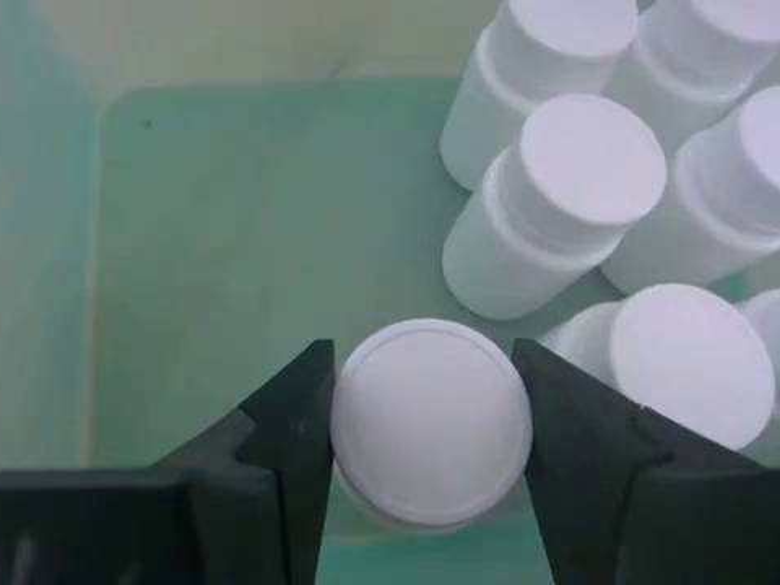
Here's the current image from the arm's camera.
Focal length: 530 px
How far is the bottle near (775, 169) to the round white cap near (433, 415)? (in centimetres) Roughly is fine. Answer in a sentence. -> A string stretched from the bottle near (775, 169) to the round white cap near (433, 415) would measure 11 cm.
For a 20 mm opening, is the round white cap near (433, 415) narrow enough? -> no
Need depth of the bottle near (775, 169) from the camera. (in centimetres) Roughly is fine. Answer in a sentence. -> The bottle near (775, 169) lies at roughly 13 cm from the camera.
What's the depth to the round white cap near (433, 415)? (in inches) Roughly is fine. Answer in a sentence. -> The round white cap near (433, 415) appears at a camera distance of 4 in.
